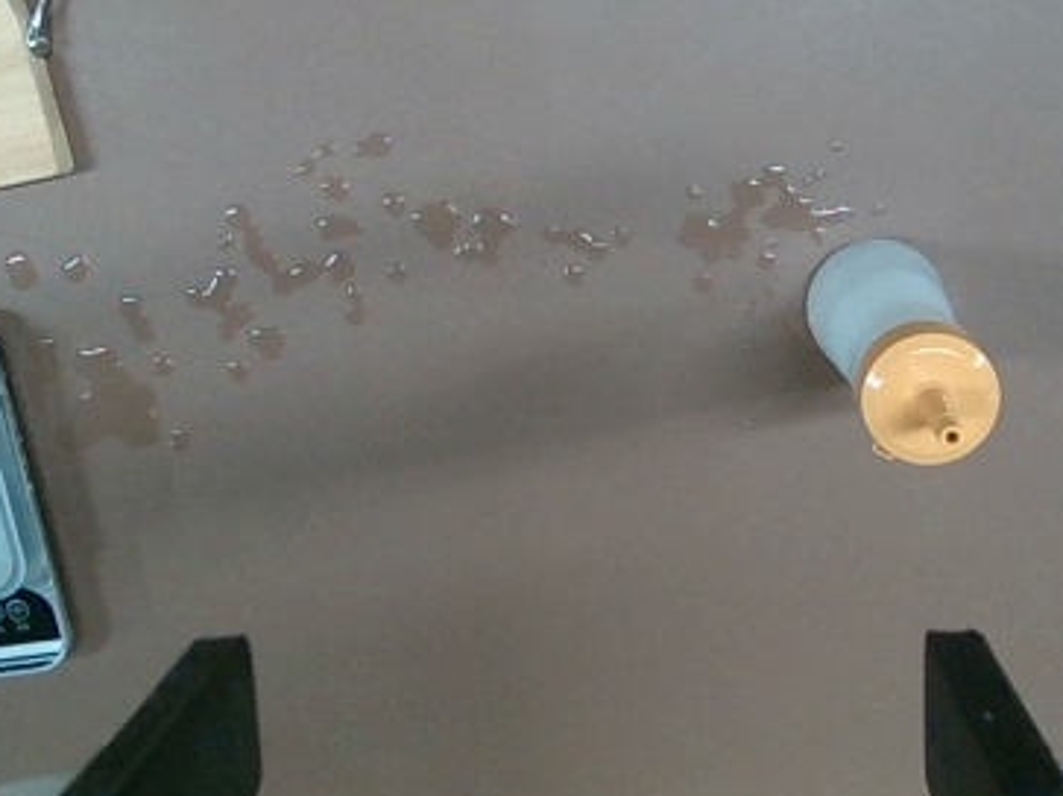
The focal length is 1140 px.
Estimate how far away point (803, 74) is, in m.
0.571
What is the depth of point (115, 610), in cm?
64.0
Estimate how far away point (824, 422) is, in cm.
60.3
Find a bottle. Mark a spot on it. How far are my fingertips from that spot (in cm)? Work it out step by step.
Where the fingertips would meet: pixel (594, 648), depth ≈ 16.4 cm
Bottle: pixel (879, 311), depth ≈ 48.6 cm
Forward = object depth - fingertip depth = 48.6 - 16.4 = 32.2 cm
Right of the fingertips ≈ 10.1 cm
Down from the fingertips ≈ -2.7 cm
Distance = √(forward² + right² + down²) = √(32.2² + 10.1² + (-2.7)²) = 33.9 cm
